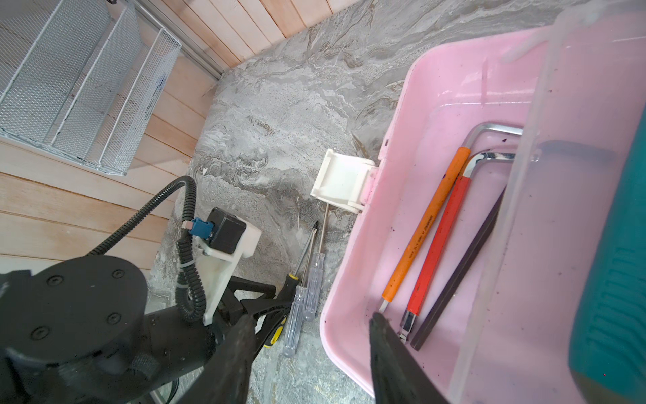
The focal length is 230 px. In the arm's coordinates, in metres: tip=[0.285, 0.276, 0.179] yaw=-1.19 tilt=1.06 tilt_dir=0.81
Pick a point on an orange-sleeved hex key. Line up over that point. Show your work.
Orange-sleeved hex key: pixel (490, 127)
Going straight down, the gripper lands at: (404, 318)
Gap right in the image: about 0.108 m
Gap up in the image: about 0.155 m
Image right, in the arm's axes = (cos(yaw), sin(yaw)) = (cos(-1.19), sin(-1.19)) = (0.372, -0.928)
Image up, in the arm's axes = (-sin(yaw), cos(yaw)) = (0.928, 0.372)
Move = gap right * image right + gap up * image up = 0.108 * (0.372, -0.928) + 0.155 * (0.928, 0.372) = (0.184, -0.043) m
Goal = tip + move = (0.285, 0.276) + (0.184, -0.043) = (0.469, 0.233) m
Distance to move = sqrt(0.184^2 + (-0.043)^2) = 0.189 m
Already lined up (within 0.02 m)? 0.189 >= 0.02, so no
